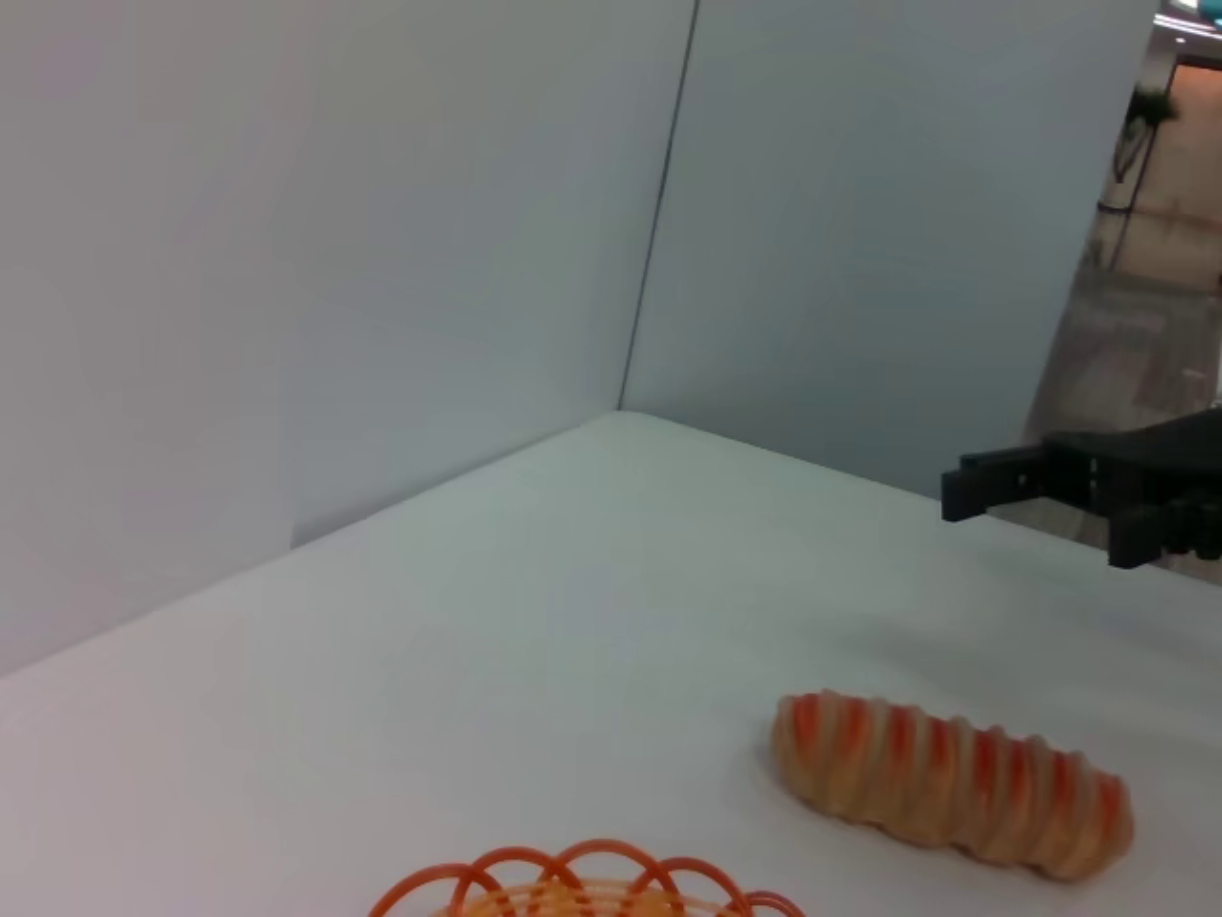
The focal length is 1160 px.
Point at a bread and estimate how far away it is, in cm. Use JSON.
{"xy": [949, 780], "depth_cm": 43.7}
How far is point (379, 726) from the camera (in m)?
0.465
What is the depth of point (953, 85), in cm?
81.5
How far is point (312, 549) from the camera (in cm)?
60.5
